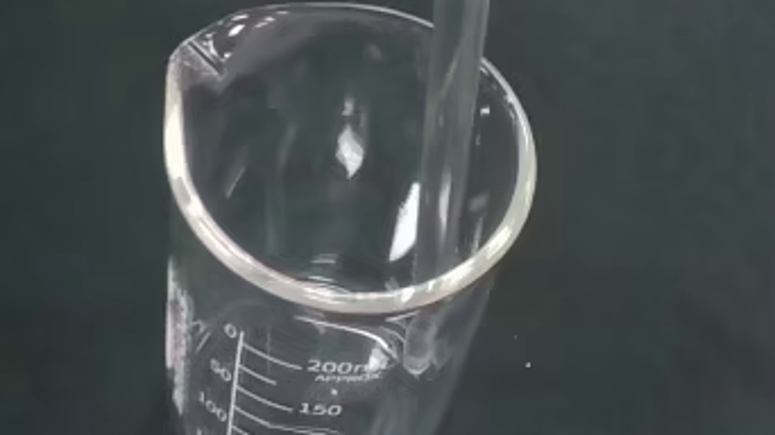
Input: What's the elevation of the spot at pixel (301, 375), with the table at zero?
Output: Approx. 6.5 cm
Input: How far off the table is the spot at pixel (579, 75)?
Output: Approx. 0.0 cm
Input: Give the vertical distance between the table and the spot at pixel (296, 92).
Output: Approx. 7.7 cm
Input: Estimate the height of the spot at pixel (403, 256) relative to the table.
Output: Approx. 3.6 cm
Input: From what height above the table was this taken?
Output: Approx. 29.4 cm
